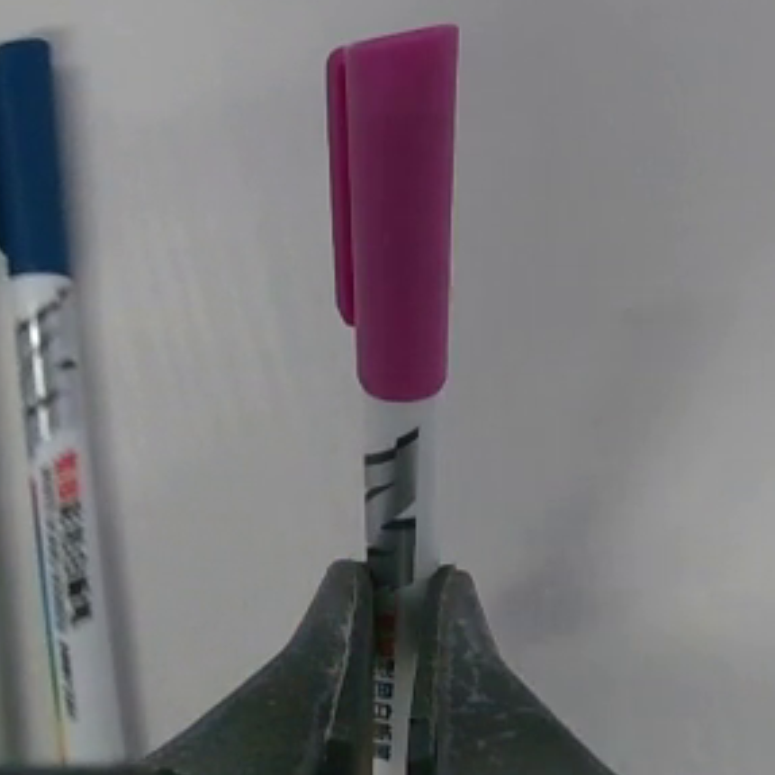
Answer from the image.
<question>If this photo were printed as a transparency, would the blue cap @ (17, 95) appear on the right or left when viewed face-up?</question>
<answer>left</answer>
<question>Rebuilding this photo as paper cutout layers, should the blue cap @ (17, 95) be placed behind the purple cap @ (395, 82)?</question>
<answer>yes</answer>
